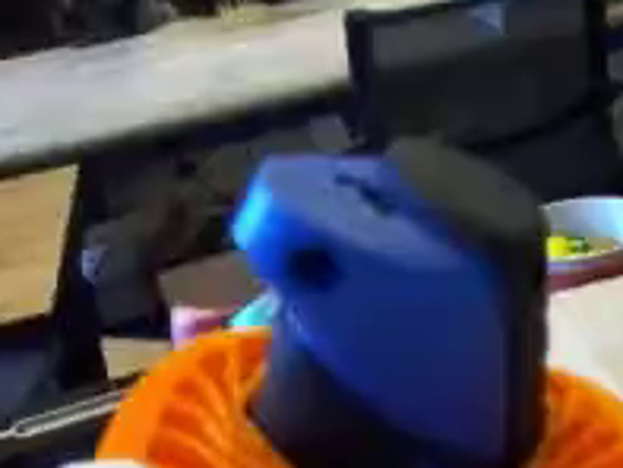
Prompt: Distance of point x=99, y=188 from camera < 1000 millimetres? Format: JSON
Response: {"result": false}

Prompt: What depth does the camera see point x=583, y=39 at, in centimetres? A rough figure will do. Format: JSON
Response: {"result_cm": 204}

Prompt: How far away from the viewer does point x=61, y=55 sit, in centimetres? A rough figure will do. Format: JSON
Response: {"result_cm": 297}

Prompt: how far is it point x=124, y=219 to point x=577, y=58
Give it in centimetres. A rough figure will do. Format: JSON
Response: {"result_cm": 104}

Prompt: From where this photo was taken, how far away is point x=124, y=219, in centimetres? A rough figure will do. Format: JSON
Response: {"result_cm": 254}

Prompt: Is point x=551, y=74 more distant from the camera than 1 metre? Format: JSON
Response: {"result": true}

